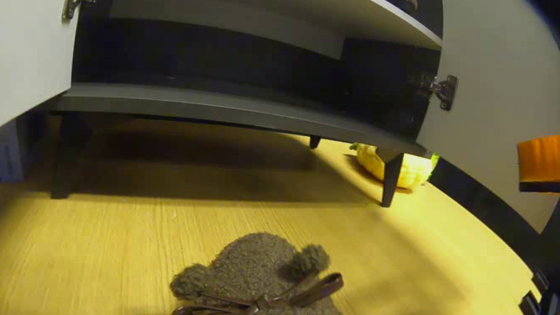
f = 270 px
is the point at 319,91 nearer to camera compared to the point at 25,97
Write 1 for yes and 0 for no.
0
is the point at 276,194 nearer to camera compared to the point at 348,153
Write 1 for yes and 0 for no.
1
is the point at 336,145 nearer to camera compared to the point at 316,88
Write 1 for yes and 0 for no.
0
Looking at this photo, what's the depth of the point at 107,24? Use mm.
350mm
